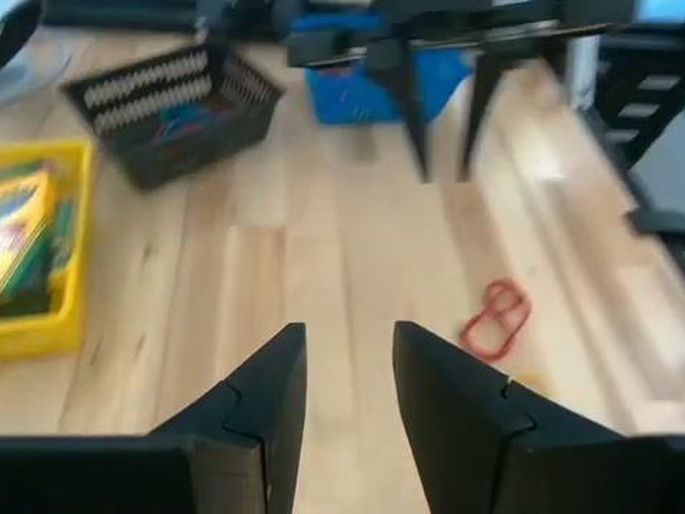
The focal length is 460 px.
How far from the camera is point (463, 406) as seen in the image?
0.229 feet

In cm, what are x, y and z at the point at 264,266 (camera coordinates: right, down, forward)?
(-5.9, 0.7, 34.4)

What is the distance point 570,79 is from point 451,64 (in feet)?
0.57

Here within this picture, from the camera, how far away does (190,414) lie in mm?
62

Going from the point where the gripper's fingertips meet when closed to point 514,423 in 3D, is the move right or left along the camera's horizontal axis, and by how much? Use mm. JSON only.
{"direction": "right", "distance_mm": 20}

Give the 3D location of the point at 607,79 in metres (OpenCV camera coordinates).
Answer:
(0.345, -0.233, 0.625)

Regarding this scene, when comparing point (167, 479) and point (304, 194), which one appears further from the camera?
point (304, 194)

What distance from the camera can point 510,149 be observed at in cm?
46.7

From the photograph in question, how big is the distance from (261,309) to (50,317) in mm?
131

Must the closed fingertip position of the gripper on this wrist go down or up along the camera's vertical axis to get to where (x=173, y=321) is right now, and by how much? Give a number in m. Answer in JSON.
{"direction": "down", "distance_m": 0.024}

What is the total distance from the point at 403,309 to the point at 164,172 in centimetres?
21.9

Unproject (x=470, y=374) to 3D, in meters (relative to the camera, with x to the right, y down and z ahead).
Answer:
(0.021, 0.020, 0.078)

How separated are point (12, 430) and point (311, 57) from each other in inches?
10.86

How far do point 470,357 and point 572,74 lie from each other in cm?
55.6

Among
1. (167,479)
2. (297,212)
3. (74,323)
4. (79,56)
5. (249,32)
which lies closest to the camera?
(167,479)

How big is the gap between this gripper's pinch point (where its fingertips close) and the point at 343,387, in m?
0.19

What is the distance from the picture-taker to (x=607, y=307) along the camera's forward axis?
359 mm

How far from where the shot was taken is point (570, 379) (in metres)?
0.32

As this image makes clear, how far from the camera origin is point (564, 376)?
31.9 centimetres

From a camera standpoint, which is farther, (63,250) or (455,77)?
(455,77)

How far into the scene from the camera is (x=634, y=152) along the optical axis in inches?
28.29

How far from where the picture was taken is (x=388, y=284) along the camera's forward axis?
347mm

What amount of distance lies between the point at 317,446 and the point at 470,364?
0.21 m

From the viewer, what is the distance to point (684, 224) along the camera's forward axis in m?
0.42

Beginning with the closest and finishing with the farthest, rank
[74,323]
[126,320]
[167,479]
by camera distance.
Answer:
[167,479] → [74,323] → [126,320]

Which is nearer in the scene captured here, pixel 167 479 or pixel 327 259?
pixel 167 479

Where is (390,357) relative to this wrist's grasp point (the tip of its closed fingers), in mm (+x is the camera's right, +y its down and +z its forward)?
(29, 47, 201)
